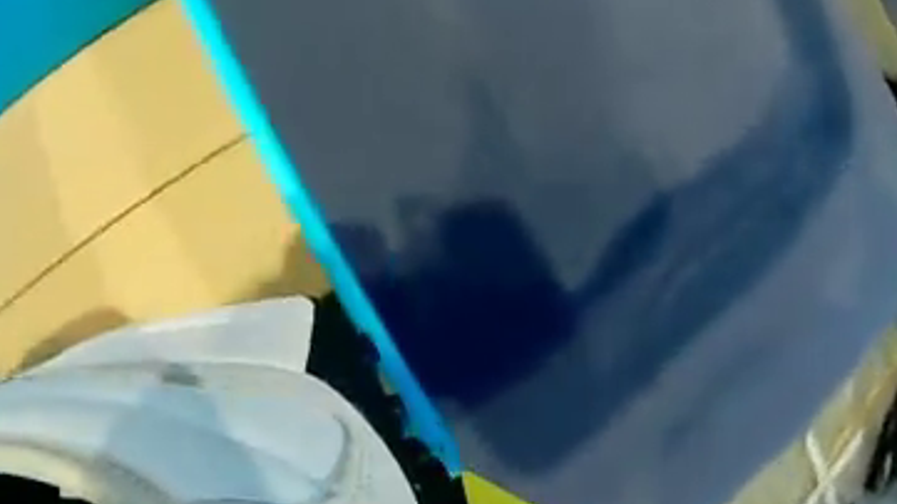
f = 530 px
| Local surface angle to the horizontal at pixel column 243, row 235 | 0 deg |
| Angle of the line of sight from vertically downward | 10 deg |
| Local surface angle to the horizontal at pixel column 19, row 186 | 0 deg |
